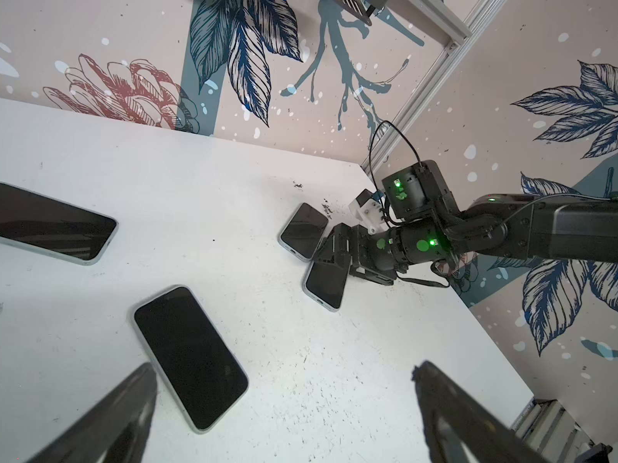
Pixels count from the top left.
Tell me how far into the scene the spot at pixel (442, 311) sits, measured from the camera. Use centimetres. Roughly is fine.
62 cm

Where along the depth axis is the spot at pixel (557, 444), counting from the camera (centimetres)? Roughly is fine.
53 cm

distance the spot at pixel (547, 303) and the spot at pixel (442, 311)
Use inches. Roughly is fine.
9 in

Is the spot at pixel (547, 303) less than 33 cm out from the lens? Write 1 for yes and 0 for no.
0

